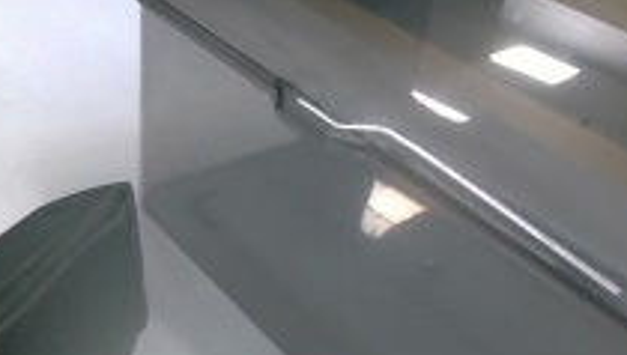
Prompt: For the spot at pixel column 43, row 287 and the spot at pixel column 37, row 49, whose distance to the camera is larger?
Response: spot at pixel column 37, row 49

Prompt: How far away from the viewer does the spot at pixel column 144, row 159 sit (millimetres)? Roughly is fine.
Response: 279

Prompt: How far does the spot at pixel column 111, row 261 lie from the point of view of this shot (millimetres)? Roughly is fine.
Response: 86

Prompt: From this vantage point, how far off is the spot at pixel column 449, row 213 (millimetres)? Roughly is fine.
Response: 155

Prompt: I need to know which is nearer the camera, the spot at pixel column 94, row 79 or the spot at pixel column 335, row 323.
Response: spot at pixel column 335, row 323

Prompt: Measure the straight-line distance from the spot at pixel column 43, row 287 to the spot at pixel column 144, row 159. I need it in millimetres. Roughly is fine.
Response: 212

